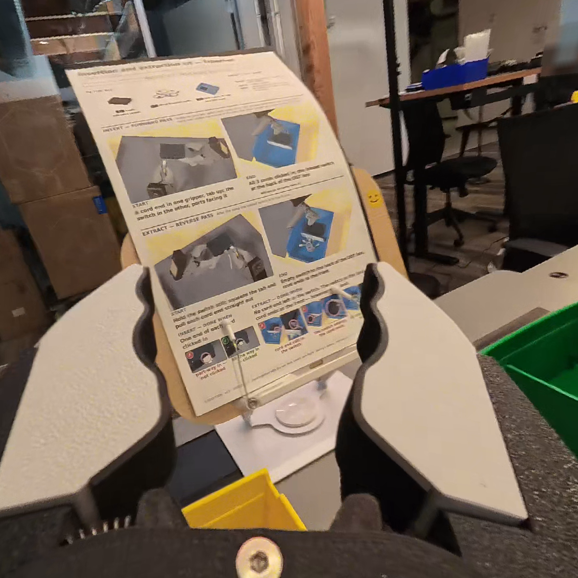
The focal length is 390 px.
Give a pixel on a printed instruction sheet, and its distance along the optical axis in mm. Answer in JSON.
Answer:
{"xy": [226, 218], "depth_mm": 433}

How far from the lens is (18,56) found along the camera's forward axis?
177.65 inches

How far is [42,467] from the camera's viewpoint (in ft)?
0.200

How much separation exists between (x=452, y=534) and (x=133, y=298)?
0.281ft

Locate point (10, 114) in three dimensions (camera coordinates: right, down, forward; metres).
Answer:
(-1.766, -1.099, 2.354)

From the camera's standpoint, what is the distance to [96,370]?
7.9cm

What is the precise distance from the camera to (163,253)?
400 mm

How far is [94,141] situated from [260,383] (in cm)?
31.3

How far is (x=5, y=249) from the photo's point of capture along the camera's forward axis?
2644mm

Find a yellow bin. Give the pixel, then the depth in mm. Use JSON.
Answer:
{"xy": [241, 501], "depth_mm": 373}

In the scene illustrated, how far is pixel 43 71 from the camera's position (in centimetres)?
382.1

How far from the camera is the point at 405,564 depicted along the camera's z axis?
0.165ft

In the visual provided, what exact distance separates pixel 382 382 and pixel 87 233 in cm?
309.6

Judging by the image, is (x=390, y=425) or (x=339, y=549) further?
(x=390, y=425)

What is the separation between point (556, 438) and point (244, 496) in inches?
14.13

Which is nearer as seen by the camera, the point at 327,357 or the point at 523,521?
the point at 523,521

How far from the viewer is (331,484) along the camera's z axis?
1.557 ft

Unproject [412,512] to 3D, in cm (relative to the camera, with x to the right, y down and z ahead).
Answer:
(2.0, 3.7, 6.6)
